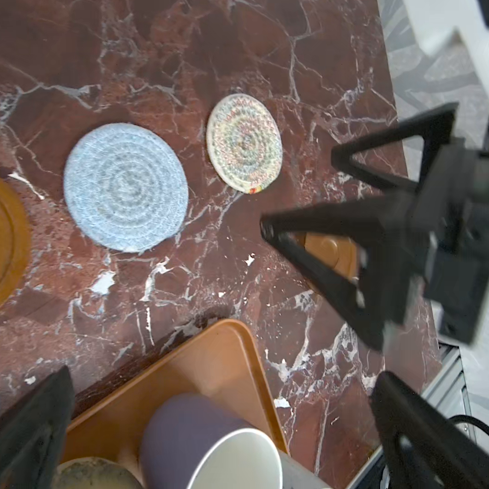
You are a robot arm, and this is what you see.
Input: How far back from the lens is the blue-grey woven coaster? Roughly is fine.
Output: about 27 cm
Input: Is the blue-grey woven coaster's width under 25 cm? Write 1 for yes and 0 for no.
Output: 1
